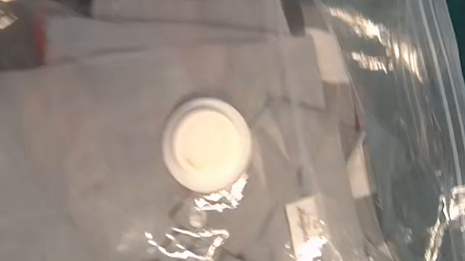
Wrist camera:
Could you tell me the width of the round white valve?
about 5.5cm
I want to know how far the round white valve is from the camera.
about 29.0cm
